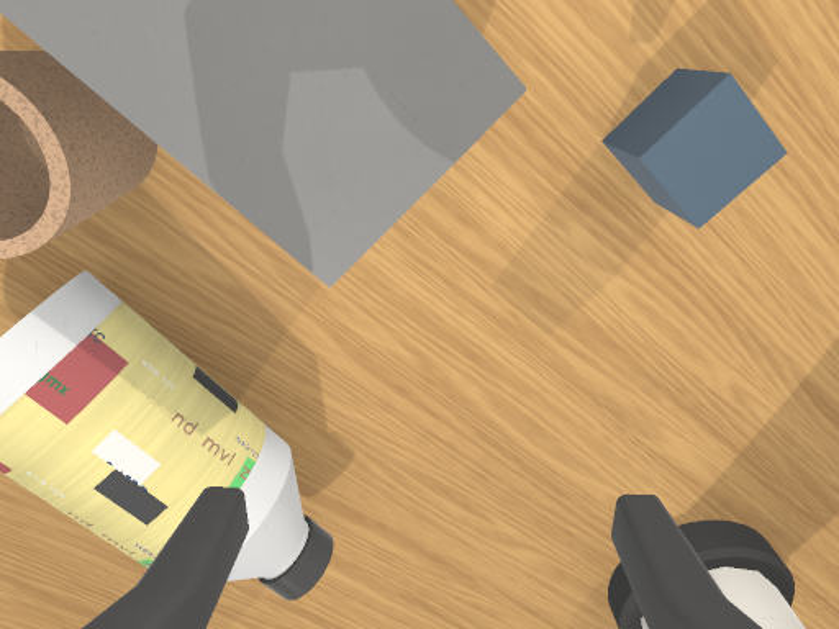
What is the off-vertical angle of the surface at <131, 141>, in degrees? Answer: 1°
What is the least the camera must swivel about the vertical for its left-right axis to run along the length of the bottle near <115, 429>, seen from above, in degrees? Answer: 52°
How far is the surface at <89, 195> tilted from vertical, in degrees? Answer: 1°
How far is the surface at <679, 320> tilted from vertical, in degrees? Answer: 90°
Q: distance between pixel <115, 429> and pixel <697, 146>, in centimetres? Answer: 19 cm
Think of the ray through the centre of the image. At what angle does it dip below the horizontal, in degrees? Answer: 64°
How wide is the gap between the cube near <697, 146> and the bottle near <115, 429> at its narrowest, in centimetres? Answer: 16 cm
